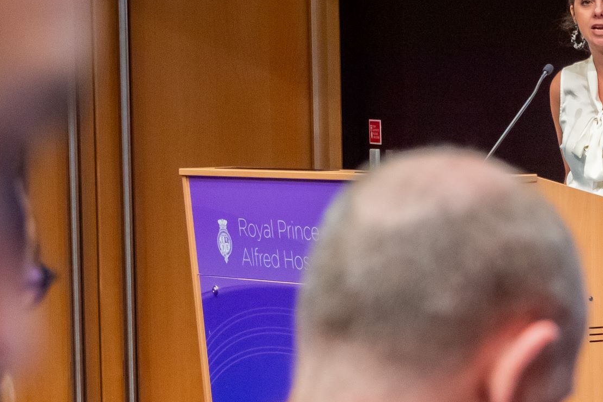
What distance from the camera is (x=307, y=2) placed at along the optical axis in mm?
10126

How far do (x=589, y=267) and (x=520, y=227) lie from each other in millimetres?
3961

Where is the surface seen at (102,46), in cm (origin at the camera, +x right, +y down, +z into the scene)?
(-67, -51, 961)

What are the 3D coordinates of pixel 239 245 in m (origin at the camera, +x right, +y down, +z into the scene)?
(-0.14, 0.10, 6.58)

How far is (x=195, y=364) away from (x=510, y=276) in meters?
7.82

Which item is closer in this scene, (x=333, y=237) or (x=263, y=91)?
(x=333, y=237)

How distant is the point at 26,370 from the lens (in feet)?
1.33

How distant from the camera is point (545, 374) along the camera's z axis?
2.23m

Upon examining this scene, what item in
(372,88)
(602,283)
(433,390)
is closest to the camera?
(433,390)

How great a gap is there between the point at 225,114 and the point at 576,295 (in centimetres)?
770

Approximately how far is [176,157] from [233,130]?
0.76 ft

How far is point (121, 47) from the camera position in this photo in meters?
9.68

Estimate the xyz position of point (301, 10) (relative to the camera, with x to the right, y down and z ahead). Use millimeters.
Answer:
(1, -668, 10118)

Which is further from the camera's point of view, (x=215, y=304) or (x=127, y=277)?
(x=127, y=277)

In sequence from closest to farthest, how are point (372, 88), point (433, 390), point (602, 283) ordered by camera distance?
1. point (433, 390)
2. point (602, 283)
3. point (372, 88)

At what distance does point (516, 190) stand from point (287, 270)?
4012mm

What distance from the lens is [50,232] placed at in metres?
9.58

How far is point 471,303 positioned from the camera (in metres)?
2.20

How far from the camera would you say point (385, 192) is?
2291 millimetres

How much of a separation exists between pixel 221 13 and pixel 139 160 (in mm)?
594

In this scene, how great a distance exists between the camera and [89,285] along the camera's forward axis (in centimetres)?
982

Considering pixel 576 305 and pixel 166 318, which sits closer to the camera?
pixel 576 305

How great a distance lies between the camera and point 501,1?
30.6ft
